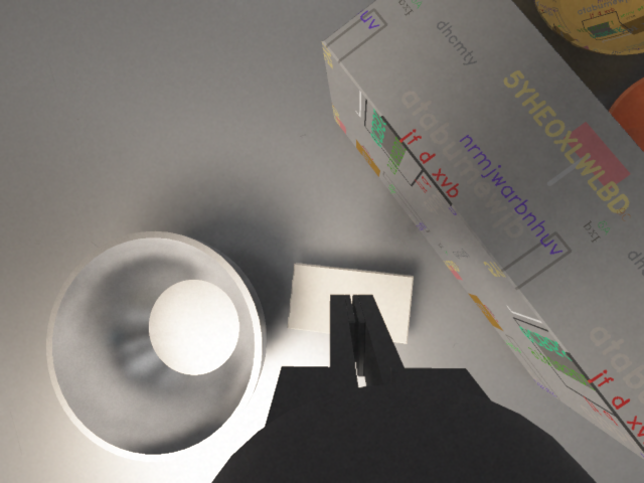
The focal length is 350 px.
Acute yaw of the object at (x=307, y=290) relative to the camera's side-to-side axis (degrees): 6 degrees
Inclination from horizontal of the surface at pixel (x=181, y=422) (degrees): 65 degrees
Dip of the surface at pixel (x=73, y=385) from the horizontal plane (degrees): 84 degrees
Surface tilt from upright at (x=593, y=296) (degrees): 90 degrees
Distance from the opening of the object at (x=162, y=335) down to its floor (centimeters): 4.6 centimetres
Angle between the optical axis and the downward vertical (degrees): 6 degrees
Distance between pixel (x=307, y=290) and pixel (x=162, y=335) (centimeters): 9.9 centimetres
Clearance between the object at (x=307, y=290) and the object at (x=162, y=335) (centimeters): 1.6 centimetres
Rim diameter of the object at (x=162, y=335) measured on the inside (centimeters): 10.7 centimetres
